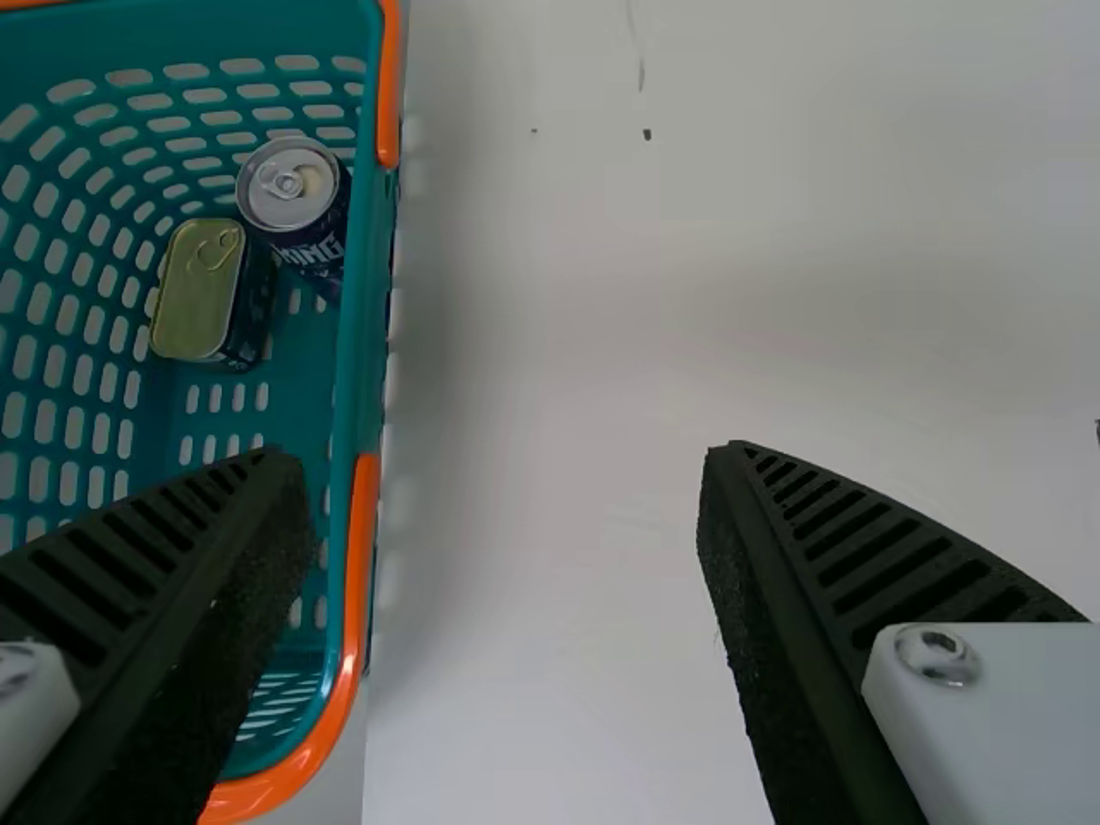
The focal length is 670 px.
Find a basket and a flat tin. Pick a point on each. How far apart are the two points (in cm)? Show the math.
Basket: at (360, 308), depth ≈ 25.9 cm
Flat tin: at (198, 291), depth ≈ 44.5 cm
Offset in the image plane ≈ 16.6 cm
Depth offset = 44.5 − 25.9 = 18.6 cm
Straight-line distance = √(offset in the image plane² + depth offset²) = √(16.6² + 18.6²) = 24.9 cm
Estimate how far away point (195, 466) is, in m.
0.47
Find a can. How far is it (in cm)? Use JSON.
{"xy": [291, 184], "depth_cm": 33.6}
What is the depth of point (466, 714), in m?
0.28
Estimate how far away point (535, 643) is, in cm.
28.5
